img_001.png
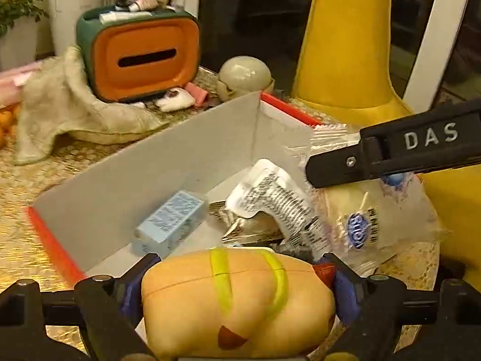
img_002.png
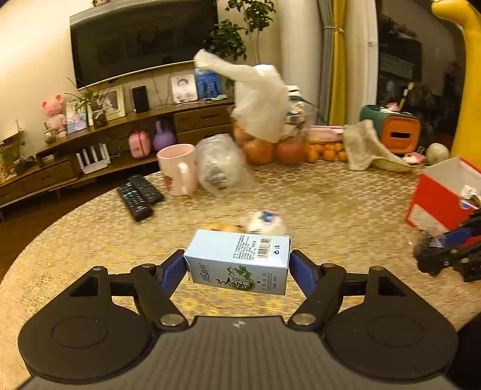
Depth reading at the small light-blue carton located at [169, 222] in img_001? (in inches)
12.9 in

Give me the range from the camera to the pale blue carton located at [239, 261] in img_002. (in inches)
5.1 in

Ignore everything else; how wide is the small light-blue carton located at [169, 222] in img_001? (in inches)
1.6 in

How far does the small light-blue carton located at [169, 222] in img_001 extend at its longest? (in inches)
3.2 in

